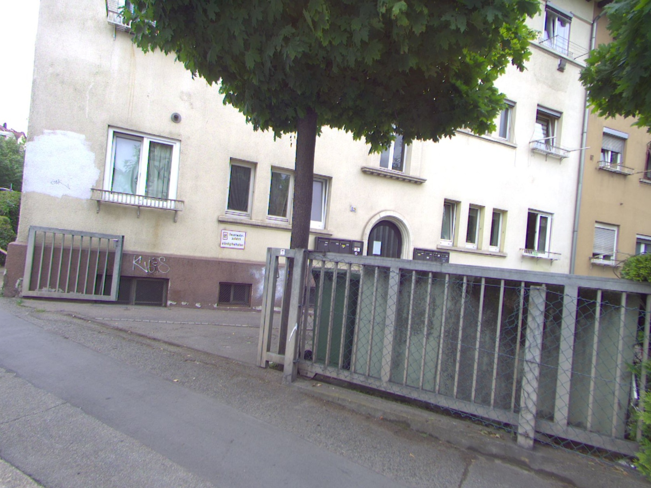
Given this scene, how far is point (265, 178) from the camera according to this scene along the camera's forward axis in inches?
326

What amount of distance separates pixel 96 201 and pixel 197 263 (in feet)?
6.47

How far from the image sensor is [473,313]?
3226 mm

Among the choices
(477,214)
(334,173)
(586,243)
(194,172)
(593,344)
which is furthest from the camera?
(586,243)

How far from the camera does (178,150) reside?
7590mm

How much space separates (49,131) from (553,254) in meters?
12.7

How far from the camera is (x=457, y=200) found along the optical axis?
411 inches

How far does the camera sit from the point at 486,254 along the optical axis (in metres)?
10.9

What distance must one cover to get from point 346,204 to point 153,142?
410 cm

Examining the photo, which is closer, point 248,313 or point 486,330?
point 486,330

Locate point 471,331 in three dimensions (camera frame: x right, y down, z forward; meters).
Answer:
(1.17, 0.68, 3.21)

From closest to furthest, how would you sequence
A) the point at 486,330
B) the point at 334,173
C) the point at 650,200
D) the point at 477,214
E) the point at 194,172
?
the point at 486,330 < the point at 194,172 < the point at 334,173 < the point at 477,214 < the point at 650,200

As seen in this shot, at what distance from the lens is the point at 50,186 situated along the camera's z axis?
22.0 feet

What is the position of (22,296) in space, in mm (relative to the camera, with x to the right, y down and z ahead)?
(-4840, 805, 6387)

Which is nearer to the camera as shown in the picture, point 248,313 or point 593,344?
point 593,344

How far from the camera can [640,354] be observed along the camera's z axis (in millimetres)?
2751

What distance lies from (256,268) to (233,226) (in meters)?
0.93

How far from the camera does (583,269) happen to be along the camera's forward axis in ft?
41.4

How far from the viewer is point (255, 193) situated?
8195mm

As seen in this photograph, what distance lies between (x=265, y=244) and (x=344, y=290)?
180 inches

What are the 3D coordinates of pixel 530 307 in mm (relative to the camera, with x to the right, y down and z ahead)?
(1548, 461, 3025)

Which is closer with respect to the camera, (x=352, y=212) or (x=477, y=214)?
(x=352, y=212)

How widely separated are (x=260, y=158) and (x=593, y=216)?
427 inches
